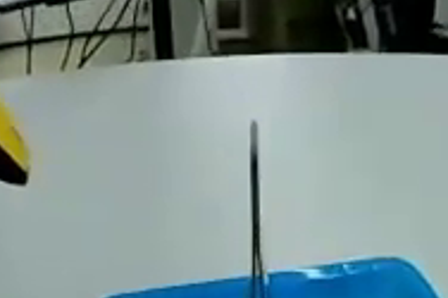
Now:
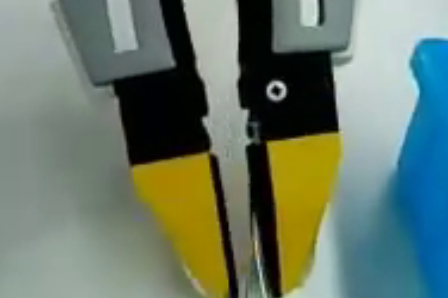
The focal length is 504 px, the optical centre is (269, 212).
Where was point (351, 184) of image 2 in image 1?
out of view
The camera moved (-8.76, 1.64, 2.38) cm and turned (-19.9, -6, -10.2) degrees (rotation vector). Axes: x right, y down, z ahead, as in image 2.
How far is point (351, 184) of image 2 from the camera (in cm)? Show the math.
In image 1: out of view, so can't triangulate
Depth by eye ≈ 18.1 cm
